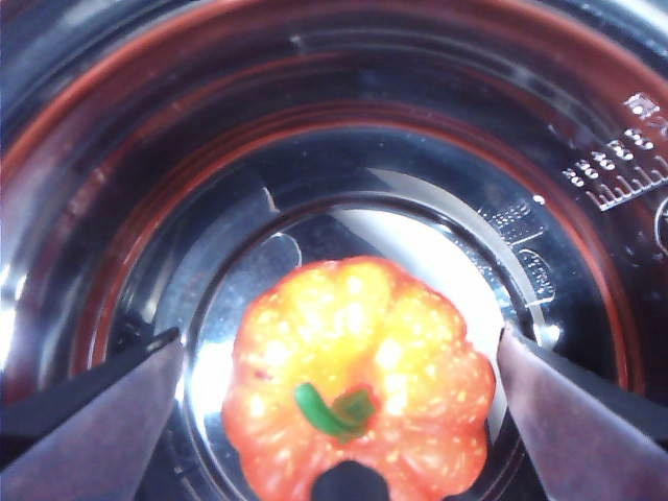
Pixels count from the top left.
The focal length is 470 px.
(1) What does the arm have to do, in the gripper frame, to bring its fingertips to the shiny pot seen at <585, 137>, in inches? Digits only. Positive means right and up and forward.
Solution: 2.7, 2.1, 0.9
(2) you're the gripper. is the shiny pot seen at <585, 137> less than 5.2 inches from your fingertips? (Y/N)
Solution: Y
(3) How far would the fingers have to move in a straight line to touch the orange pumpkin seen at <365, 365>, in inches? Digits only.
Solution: 0.9
